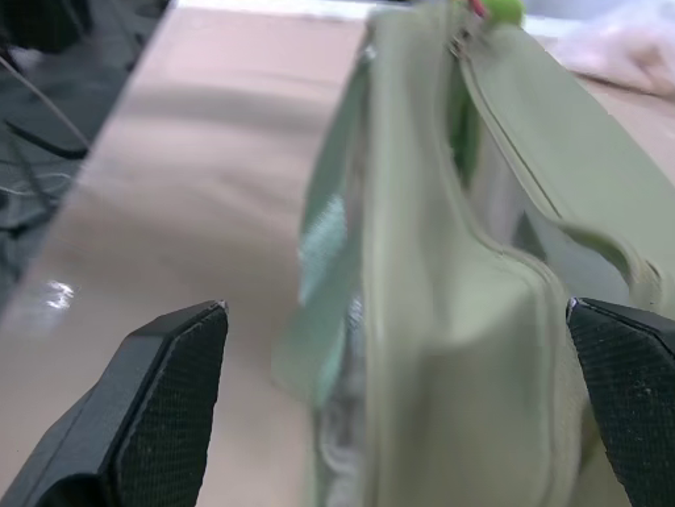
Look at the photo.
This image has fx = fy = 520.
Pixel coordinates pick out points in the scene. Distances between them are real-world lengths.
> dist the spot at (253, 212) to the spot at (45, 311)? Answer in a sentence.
The spot at (45, 311) lies at a distance from the spot at (253, 212) of about 5.5 inches.
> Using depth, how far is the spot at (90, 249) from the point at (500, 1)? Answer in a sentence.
The actual distance between the spot at (90, 249) and the point at (500, 1) is close to 10.2 inches.
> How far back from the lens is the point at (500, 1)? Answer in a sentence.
Measured from the camera, the point at (500, 1) is 8.4 inches away.
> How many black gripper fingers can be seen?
Two
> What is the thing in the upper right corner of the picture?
It looks like a crumpled, pale, see-through plastic bag.
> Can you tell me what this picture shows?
A gripper's two dark fingers are on either side of an open pale green fabric bag or pouch with zippered edges, on a light brownish-pink tabletop.
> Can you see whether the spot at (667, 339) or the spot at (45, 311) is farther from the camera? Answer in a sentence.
Comparing the spot at (45, 311) and the spot at (667, 339), the more distant object is the spot at (45, 311).
